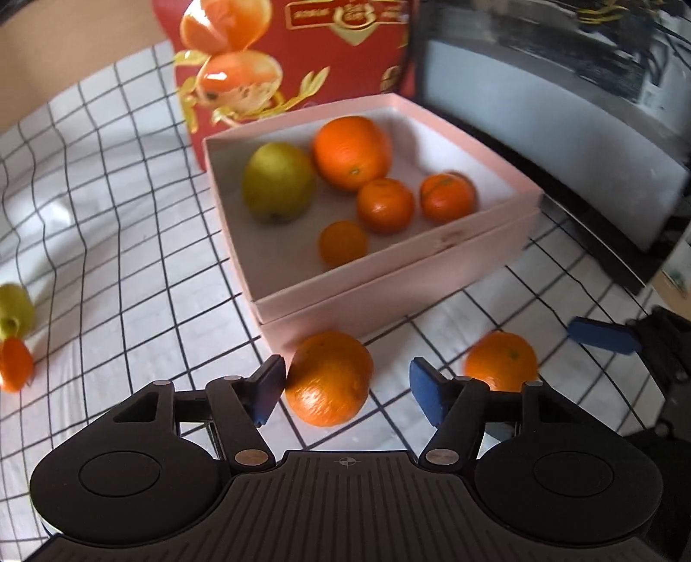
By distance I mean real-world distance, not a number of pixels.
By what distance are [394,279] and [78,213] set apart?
32.2 centimetres

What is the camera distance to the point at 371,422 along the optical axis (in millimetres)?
165

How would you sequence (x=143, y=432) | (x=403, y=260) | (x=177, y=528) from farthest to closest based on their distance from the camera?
(x=403, y=260)
(x=143, y=432)
(x=177, y=528)

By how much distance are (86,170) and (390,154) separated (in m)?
0.316

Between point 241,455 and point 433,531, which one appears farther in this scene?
point 241,455

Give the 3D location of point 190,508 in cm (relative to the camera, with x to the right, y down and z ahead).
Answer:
(-2.8, 4.0, 4.3)

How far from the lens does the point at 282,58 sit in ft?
0.761

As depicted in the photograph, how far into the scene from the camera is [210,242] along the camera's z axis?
257 millimetres

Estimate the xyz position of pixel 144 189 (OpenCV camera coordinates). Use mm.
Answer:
(-218, -104, 291)

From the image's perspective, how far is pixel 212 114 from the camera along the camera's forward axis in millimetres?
270

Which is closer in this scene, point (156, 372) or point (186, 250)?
point (156, 372)

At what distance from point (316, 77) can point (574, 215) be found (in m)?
0.264

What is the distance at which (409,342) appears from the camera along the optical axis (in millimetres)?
194

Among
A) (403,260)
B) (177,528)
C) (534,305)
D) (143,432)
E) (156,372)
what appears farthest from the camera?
(534,305)

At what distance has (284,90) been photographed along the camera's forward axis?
0.255 metres

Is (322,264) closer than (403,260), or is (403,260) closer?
(403,260)

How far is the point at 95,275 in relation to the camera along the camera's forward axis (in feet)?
0.793

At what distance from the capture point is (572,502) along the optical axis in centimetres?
3.9

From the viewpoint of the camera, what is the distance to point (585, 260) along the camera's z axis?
230 mm

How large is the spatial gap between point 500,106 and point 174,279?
13.23 inches

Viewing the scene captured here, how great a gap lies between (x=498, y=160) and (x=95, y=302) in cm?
35.0

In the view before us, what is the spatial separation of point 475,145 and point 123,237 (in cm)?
33.8

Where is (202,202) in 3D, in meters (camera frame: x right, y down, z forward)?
(-0.144, -0.083, 0.294)
